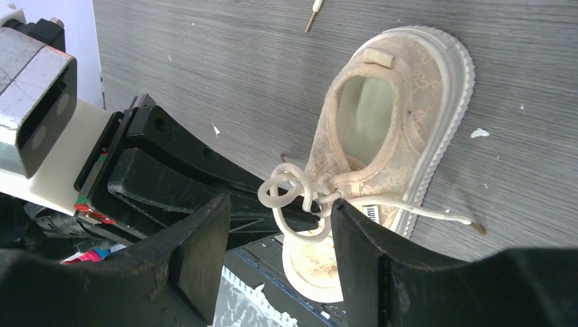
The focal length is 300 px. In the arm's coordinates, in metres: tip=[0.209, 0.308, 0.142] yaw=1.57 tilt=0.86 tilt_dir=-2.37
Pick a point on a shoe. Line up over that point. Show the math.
Shoe: at (402, 86)
Going straight down, the gripper lands at: (337, 174)
Offset right in the image ≈ 0.039 m
Offset up in the image ≈ 0.056 m
Image right, in the arm's axes = (cos(yaw), sin(yaw)) = (cos(1.57), sin(1.57)) = (0.001, 1.000)
Image up, in the arm's axes = (-sin(yaw), cos(yaw)) = (-1.000, 0.001)
Move = offset right × image right + offset up × image up = 0.039 × (0.001, 1.000) + 0.056 × (-1.000, 0.001) = (-0.056, 0.039) m
Goal = tip + move = (0.209, 0.308) + (-0.056, 0.039) = (0.153, 0.347) m
Length of the move = √((-0.056)² + 0.039²) = 0.068 m
Lined up to begin with (within 0.02 m)? 0.068 ≥ 0.02, so no
